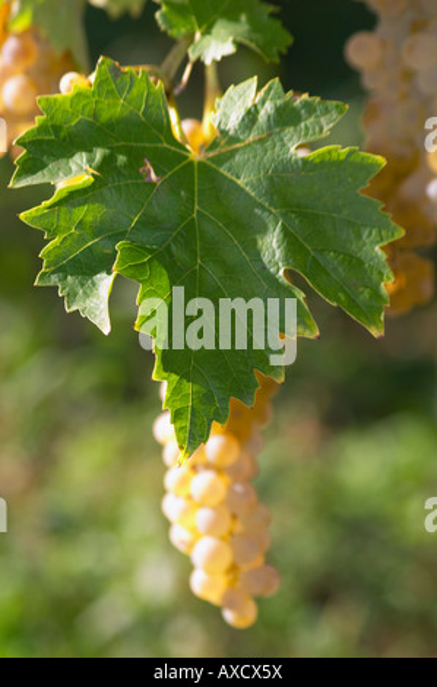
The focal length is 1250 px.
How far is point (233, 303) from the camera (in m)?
0.451
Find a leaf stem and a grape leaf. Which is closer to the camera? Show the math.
Leaf stem: at (211, 100), depth ≈ 52.7 cm
Grape leaf: at (205, 219), depth ≈ 46.0 cm
Depths: 46.0 < 52.7
Closer to the camera: grape leaf
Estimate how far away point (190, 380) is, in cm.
44.7
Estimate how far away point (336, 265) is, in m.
0.452
